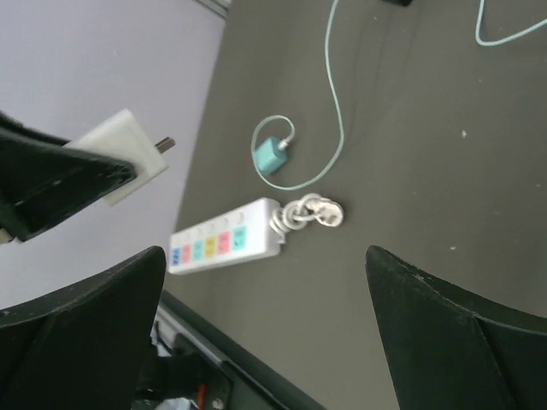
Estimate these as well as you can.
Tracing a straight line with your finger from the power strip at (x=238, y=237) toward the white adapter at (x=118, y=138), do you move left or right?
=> Left
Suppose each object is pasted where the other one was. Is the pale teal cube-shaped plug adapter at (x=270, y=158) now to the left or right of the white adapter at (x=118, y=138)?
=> Left
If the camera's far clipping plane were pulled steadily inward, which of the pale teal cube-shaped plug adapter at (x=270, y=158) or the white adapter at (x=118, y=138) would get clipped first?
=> The pale teal cube-shaped plug adapter
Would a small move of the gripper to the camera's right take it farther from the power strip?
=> Yes
